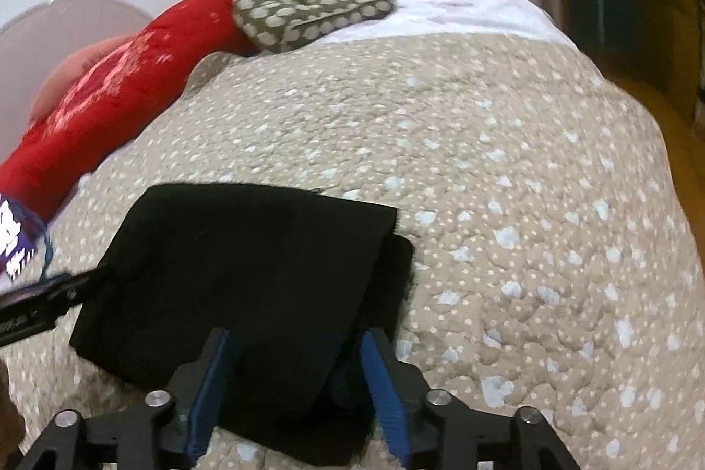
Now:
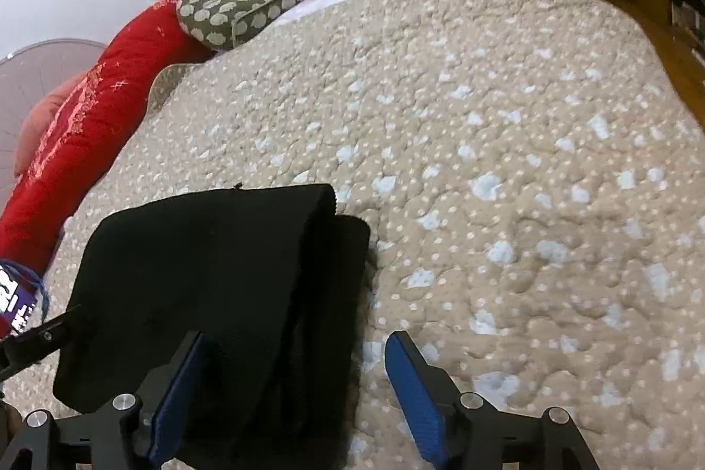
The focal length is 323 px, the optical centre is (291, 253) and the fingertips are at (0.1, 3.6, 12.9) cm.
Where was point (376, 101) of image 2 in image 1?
[423, 144]
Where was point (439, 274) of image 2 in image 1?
[464, 297]
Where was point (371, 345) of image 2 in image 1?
[403, 342]
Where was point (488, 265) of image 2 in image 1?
[501, 296]
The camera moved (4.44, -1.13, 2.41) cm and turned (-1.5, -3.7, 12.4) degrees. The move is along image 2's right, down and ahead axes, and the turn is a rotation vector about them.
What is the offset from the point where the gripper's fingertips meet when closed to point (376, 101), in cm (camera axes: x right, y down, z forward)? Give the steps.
In image 1: (423, 144)
Lens distortion: too large to triangulate
Depth by eye ≈ 22.9 cm
Right of the camera ≈ 6.7 cm
Down from the camera ≈ -12.1 cm
Offset = (right, down, depth) - fingertips = (6.7, -12.1, 22.9) - (0.1, 3.6, 12.9) = (6.6, -15.7, 10.0) cm
Between the fingers? no
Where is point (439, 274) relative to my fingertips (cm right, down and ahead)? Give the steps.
In image 1: (464, 297)
Lens distortion: too large to triangulate
Depth by eye ≈ 13.1 cm
Right of the camera ≈ 6.5 cm
Down from the camera ≈ 0.9 cm
Offset = (right, down, depth) - fingertips = (6.5, 0.9, 13.1) - (0.1, 3.6, 12.9) = (6.4, -2.7, 0.2) cm
Between the fingers? no
